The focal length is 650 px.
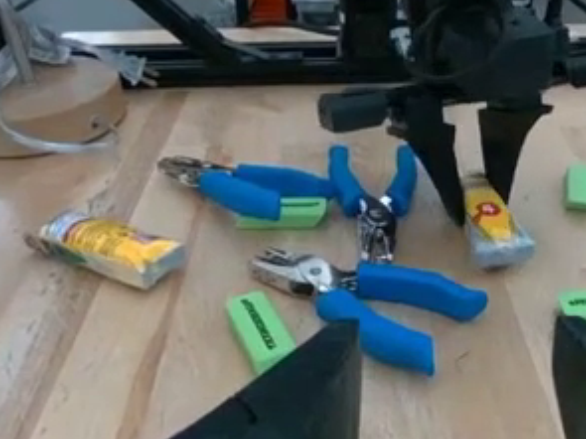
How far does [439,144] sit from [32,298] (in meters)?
0.25

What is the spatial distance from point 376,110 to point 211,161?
0.603 feet

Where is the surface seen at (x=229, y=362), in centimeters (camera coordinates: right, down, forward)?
(-3.0, 7.2, 33.0)

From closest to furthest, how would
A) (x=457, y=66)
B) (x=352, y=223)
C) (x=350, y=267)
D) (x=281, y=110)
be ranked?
(x=457, y=66), (x=350, y=267), (x=352, y=223), (x=281, y=110)

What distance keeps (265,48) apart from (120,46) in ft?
0.49

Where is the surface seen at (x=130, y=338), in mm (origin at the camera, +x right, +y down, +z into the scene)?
(-83, 62, 351)

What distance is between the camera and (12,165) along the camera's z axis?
0.53m

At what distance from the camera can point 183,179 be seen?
0.48 meters

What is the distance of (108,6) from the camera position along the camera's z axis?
349.5 centimetres

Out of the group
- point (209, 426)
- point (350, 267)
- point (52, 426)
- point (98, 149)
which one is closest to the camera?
point (209, 426)

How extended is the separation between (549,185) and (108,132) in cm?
35.8

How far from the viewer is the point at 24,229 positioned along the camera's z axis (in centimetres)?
45.0

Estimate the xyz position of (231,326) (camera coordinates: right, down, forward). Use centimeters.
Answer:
(-3.1, 5.7, 34.8)

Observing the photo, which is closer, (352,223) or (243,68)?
(352,223)

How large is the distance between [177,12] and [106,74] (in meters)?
0.09

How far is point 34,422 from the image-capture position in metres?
0.31

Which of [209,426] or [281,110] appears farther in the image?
[281,110]

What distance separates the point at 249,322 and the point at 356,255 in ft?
0.29

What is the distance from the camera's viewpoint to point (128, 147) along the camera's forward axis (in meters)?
0.54

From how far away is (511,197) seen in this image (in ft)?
1.43

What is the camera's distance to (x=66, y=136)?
1.764 feet

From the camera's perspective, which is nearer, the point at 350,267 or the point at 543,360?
the point at 543,360

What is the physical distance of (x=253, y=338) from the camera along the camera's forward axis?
326 millimetres
